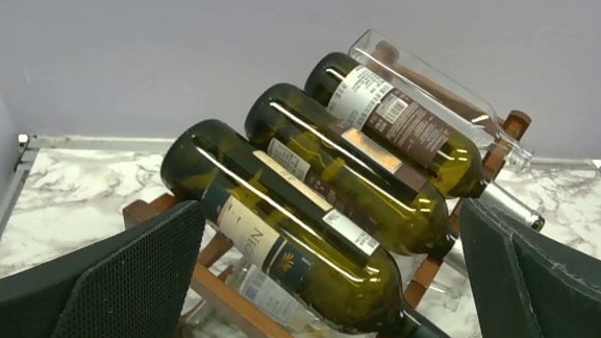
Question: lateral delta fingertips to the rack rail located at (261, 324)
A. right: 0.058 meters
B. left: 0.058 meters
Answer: B. left: 0.058 meters

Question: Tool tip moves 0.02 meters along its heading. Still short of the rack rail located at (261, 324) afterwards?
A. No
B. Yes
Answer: B. Yes

